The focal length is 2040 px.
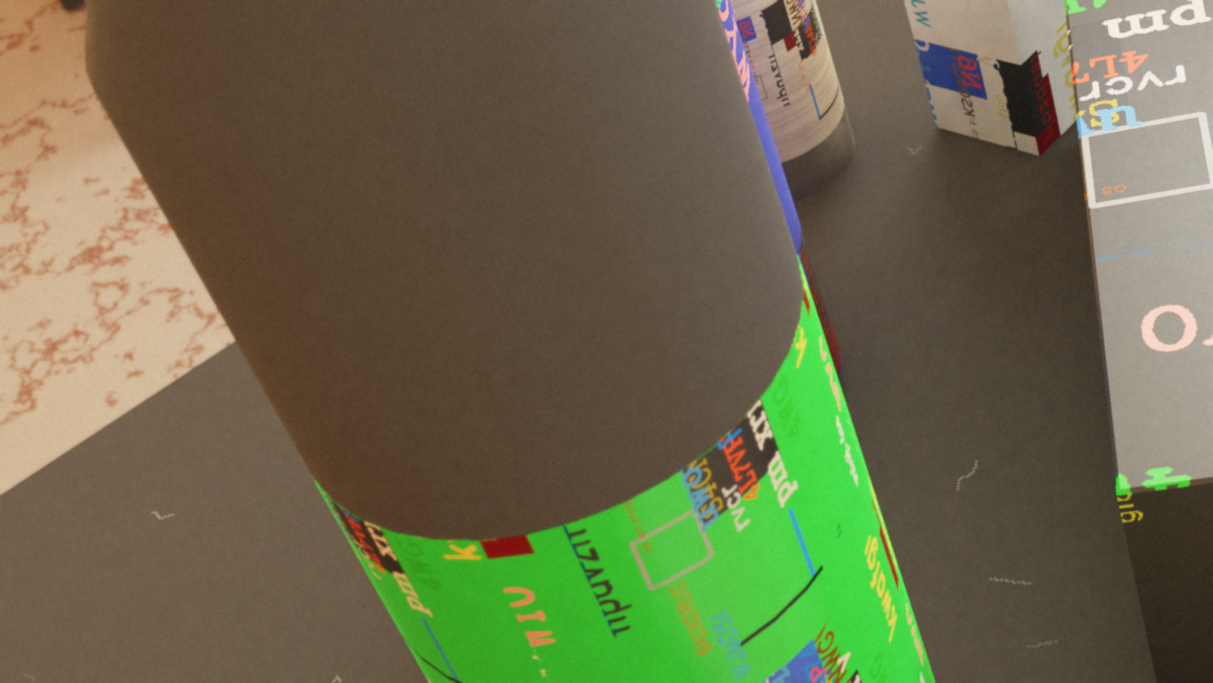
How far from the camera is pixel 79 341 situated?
193.3 centimetres

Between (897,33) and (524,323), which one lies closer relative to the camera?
(524,323)

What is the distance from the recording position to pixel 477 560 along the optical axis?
1.016 ft

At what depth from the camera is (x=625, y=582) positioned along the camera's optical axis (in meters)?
0.312

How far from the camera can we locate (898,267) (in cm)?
56.7

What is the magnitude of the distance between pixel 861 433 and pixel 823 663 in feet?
0.607

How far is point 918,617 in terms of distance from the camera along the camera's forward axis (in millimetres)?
473

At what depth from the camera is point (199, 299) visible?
1924 mm

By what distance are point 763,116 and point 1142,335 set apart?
0.379ft

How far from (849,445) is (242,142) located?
129 mm

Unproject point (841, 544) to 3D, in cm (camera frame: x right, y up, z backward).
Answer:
(3.9, -3.4, -34.0)

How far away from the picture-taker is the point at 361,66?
254 millimetres

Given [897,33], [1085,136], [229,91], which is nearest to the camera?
[229,91]

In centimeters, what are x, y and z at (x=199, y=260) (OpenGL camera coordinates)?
(-5.8, 1.2, -29.1)

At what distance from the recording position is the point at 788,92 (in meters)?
0.582

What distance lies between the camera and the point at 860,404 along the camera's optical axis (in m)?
0.531

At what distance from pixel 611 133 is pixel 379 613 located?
28.2 cm

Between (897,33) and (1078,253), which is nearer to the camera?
(1078,253)

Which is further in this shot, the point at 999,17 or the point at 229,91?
the point at 999,17

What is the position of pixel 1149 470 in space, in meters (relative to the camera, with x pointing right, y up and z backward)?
(0.102, -0.024, -0.383)

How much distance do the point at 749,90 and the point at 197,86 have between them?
230 millimetres

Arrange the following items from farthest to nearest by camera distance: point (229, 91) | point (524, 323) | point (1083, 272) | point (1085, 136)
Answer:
point (1083, 272) > point (1085, 136) > point (524, 323) > point (229, 91)

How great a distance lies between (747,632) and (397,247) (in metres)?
0.097
